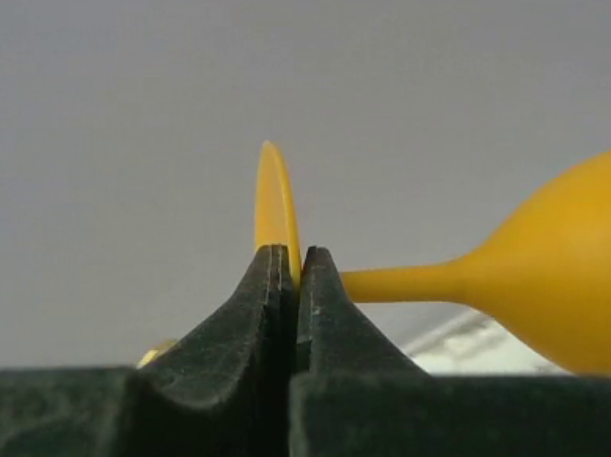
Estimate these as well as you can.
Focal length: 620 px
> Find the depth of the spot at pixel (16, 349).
65.7 centimeters
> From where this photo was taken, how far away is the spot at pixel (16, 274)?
58.0 centimeters
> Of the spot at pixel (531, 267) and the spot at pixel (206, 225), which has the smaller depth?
the spot at pixel (531, 267)
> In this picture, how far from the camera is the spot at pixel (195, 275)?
59.7 centimeters
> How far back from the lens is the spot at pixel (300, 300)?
10.9 centimeters
